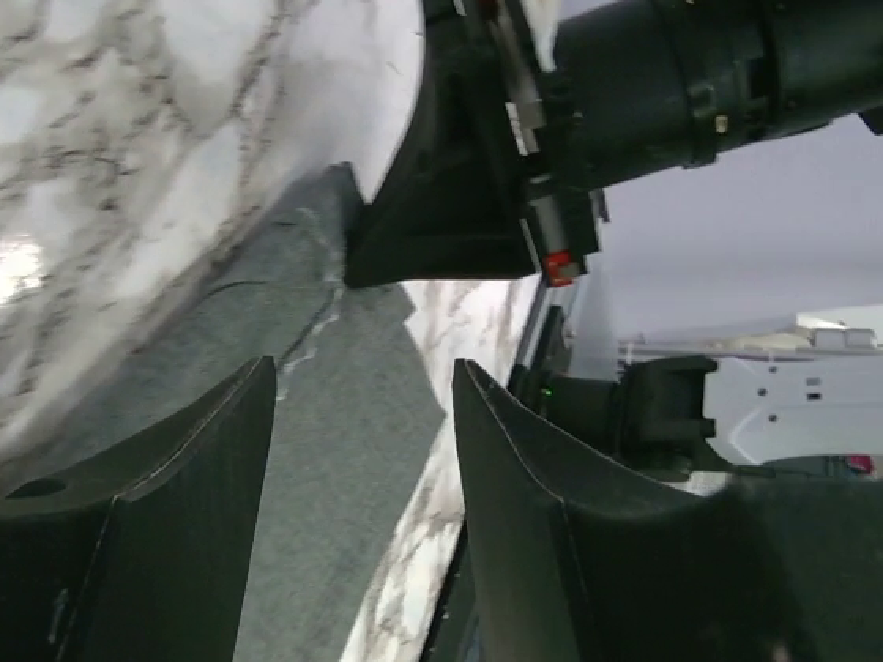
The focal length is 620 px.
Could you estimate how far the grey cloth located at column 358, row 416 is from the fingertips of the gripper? It's 13.2 centimeters.
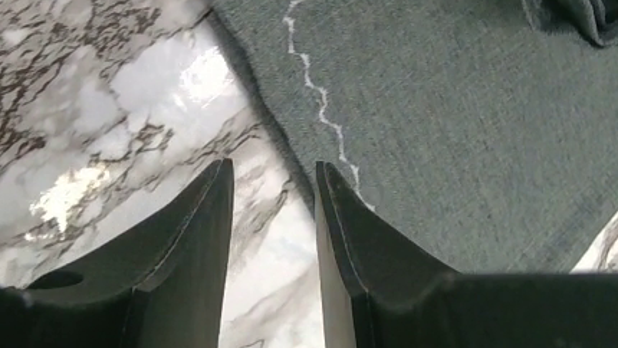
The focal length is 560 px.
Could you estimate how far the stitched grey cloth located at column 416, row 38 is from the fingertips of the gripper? It's 12.7 centimeters.
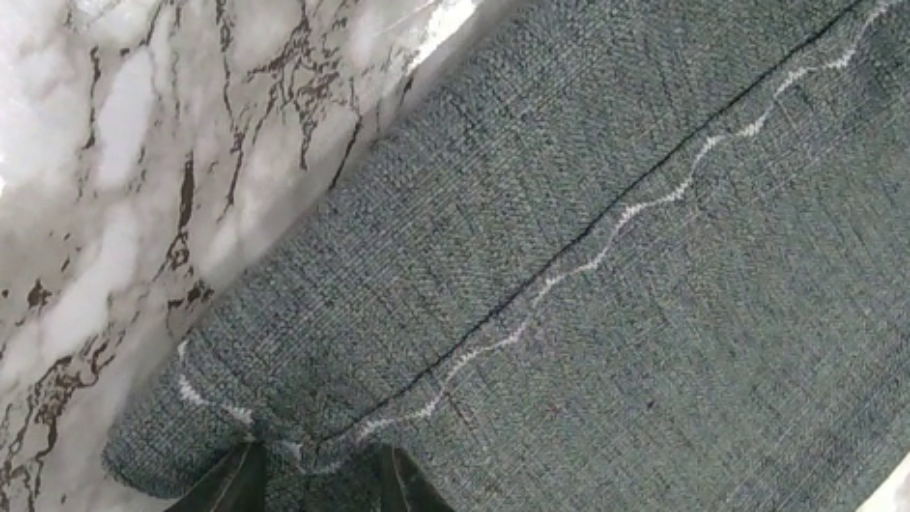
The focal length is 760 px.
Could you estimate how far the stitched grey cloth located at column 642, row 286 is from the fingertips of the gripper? It's 8.0 centimeters.
